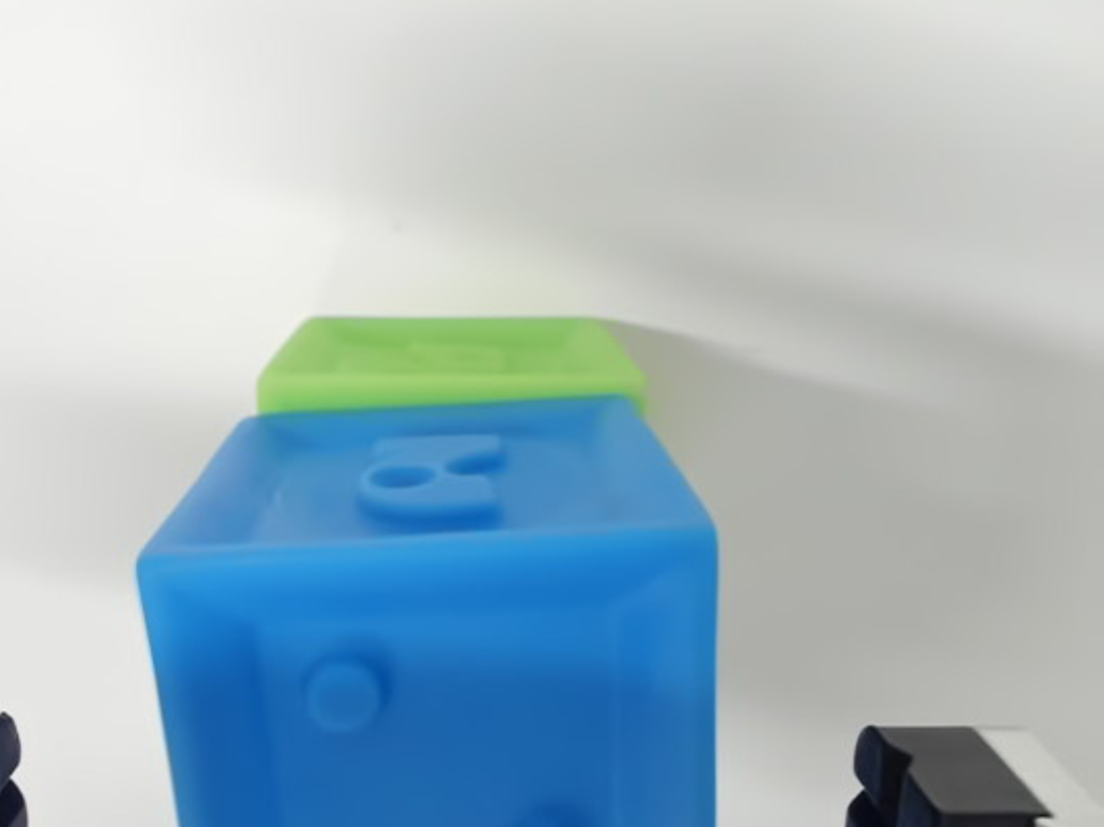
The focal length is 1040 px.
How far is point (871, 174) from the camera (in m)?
0.192
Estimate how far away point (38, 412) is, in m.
0.205
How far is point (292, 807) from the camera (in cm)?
10.4
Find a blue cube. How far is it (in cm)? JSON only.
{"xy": [431, 619], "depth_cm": 9.9}
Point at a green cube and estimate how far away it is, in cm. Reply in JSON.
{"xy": [344, 364], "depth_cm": 15.8}
